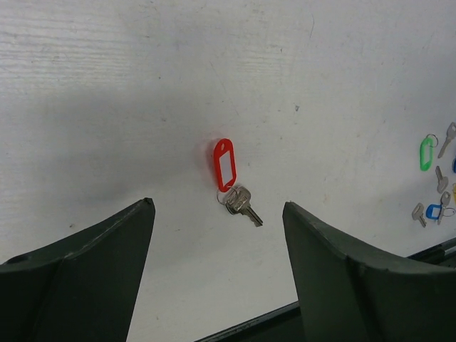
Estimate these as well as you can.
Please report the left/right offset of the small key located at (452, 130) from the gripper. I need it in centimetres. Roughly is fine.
right 32
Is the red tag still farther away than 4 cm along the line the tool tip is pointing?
Yes.
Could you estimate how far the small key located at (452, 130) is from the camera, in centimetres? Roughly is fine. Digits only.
39
